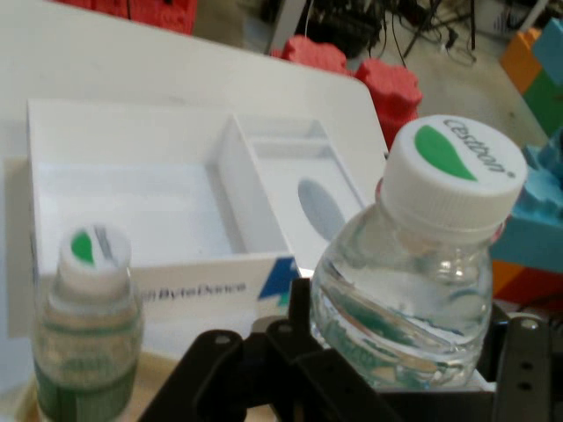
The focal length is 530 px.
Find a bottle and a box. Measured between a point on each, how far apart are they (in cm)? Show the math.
Bottle: pixel (89, 311), depth ≈ 26.2 cm
Box: pixel (220, 195), depth ≈ 58.1 cm
Difference in the image plane ≈ 7.1 cm
Depth difference = 58.1 - 26.2 = 31.9 cm
Straight-line distance = √(difference in the image plane² + depth difference²) = √(7.1² + 31.9²) = 32.7 cm
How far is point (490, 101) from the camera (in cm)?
224.8
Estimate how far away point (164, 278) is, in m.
0.410
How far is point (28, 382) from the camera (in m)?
0.389
